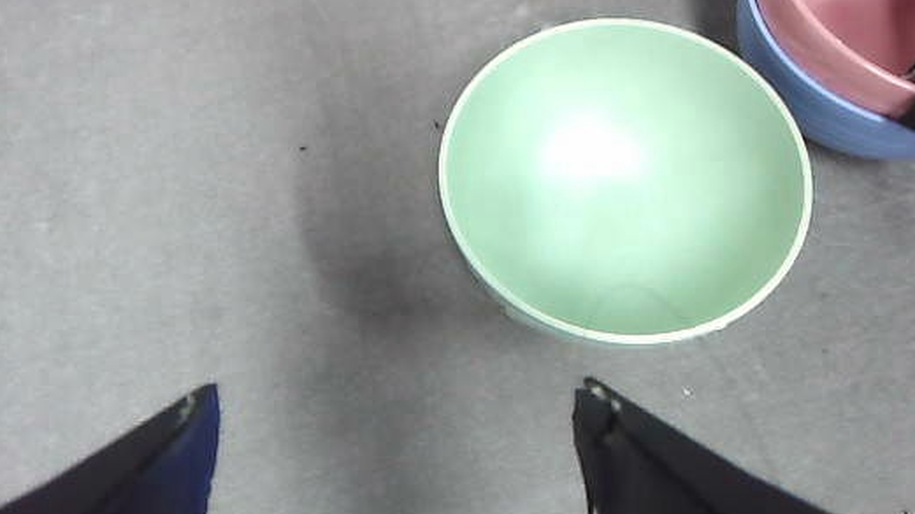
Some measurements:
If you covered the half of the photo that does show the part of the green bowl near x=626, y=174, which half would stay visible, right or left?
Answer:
Left
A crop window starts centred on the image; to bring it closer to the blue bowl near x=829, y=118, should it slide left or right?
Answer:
Right
